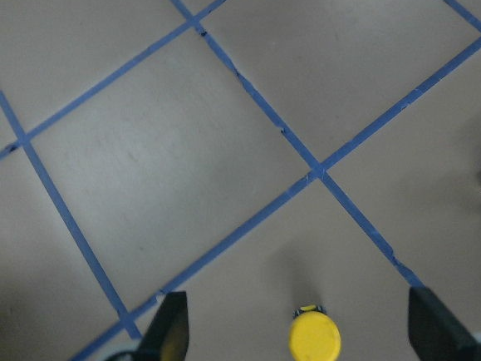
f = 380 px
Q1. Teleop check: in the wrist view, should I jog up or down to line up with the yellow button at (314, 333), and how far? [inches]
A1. 3.3 inches down

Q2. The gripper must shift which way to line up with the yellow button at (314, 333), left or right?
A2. Right

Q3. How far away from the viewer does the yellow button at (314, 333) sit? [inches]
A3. 11.4 inches

